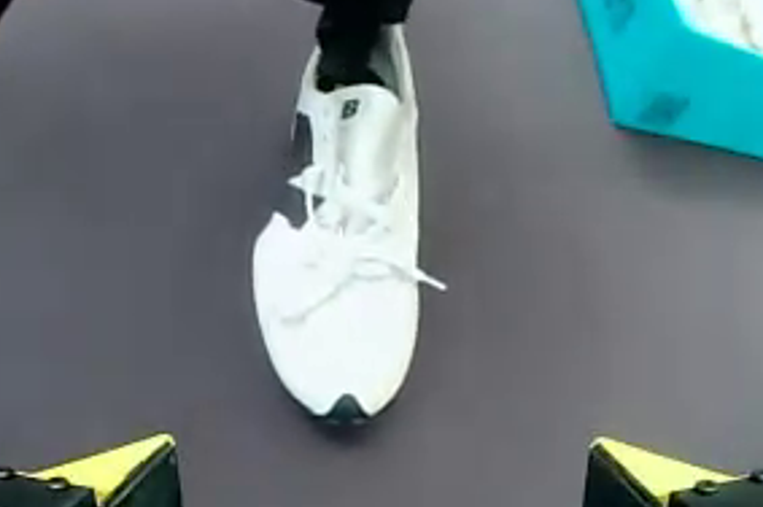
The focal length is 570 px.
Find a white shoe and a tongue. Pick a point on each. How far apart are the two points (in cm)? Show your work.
White shoe: pixel (335, 273), depth ≈ 33.1 cm
Tongue: pixel (365, 106), depth ≈ 35.3 cm
Gap in the image plane ≈ 10.6 cm
Depth gap = 35.3 - 33.1 = 2.2 cm
Total distance = √(gap in the image plane² + depth gap²) = √(10.6² + 2.2²) = 10.8 cm
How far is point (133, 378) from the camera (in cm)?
34.8
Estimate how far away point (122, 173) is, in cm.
41.5
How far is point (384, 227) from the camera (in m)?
0.346
